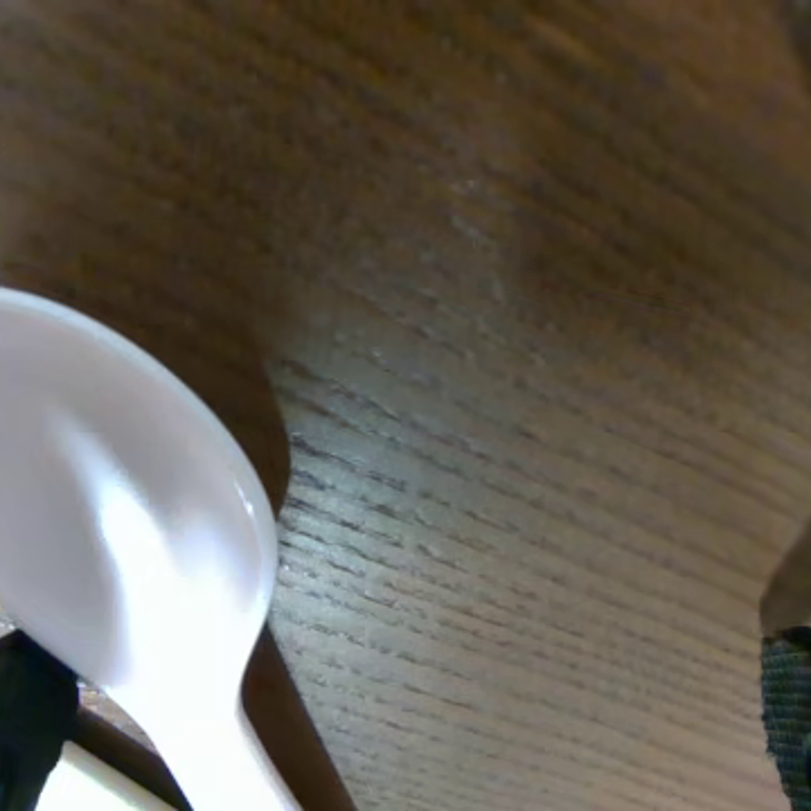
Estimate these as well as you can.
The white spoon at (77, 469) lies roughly 4.8 centimetres from the fingertips.
